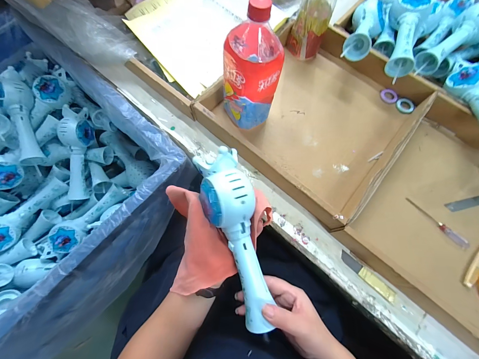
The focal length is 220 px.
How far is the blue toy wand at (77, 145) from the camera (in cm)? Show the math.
Opposite edges: (66, 104), (82, 200)
Actual size across the view ≈ 25.0 cm
Size in the image = √((82 − 66)² + (200 − 104)²) = 97 px
Depth = focal length × actual size / size in the image = 220 × 25.0 / 97 = 56.7 cm
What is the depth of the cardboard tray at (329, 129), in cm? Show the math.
Opposite edges: (207, 90), (358, 215)
Actual size across the view ≈ 40.7 cm
Size in the image = √((358 − 207)² + (215 − 90)²) = 196 px
Depth = focal length × actual size / size in the image = 220 × 40.7 / 196 = 45.7 cm
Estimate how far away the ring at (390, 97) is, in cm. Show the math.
Opposite edges: (379, 96), (398, 96)
Actual size across the view ≈ 4.2 cm
Size in the image = 398 − 379 = 19 px
Depth = focal length × actual size / size in the image = 220 × 4.2 / 19 = 48.6 cm
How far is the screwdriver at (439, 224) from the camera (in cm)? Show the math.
Opposite edges: (405, 199), (469, 246)
Actual size across the view ≈ 14.5 cm
Size in the image = √((469 − 405)² + (246 − 199)²) = 79 px
Depth = focal length × actual size / size in the image = 220 × 14.5 / 79 = 40.4 cm
